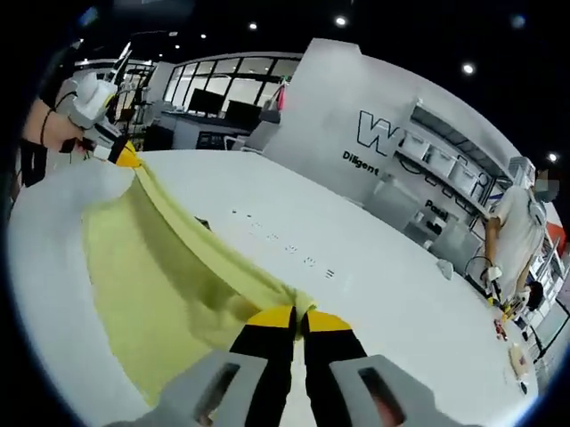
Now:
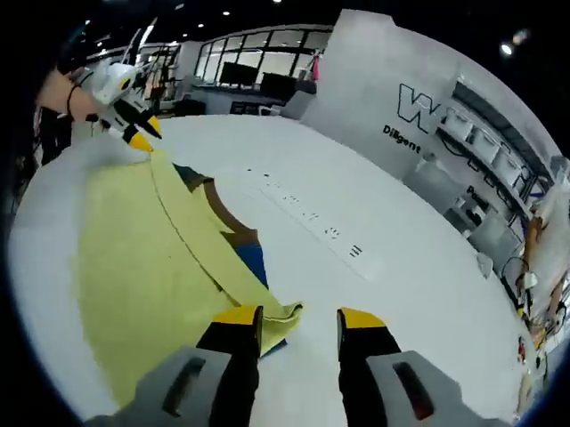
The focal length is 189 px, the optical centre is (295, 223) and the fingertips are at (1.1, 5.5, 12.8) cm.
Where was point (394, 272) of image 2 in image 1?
[363, 286]
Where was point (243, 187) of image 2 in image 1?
[232, 228]
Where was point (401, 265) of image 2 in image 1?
[368, 280]
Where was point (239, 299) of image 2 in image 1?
[259, 305]
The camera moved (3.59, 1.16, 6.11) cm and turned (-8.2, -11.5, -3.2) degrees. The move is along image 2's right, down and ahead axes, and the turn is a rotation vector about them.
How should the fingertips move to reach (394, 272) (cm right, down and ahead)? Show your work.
In image 1: (363, 286)
Lens distortion: too large to triangulate
Depth ≈ 24.6 cm
Right of the camera ≈ 14.5 cm
Down from the camera ≈ 7.4 cm
Offset = (right, down, depth) − fingertips = (14.5, 7.4, 24.6) − (1.1, 5.5, 12.8) = (13.4, 1.9, 11.8) cm
Between the fingers? no
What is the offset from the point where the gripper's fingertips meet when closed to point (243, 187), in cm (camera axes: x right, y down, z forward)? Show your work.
In image 1: (232, 228)
Lens distortion: small
Corrected for the turn = (232, 228) rotated by (8.2, 11.5, 3.2) degrees = (272, 199)
Shift in x = 272 − 243 = 29 px
Pixels from centre = 272 − 295 = -23 px
Depth = (focal length × move right − pixels from centre × move ahead) ÷ shift = (189 × 3.59 − (-23) × 6.11) ÷ 29 = (678.51 − (-140.53)) ÷ 29 = 819.04 ÷ 29 = 28.2 cm
Right of the camera ≈ -8.2 cm
Down from the camera ≈ -5.6 cm
Offset = (right, down, depth) − fingertips = (-8.2, -5.6, 28.2) − (1.1, 5.5, 12.8) = (-9.3, -11.1, 15.4) cm
Between the fingers? no
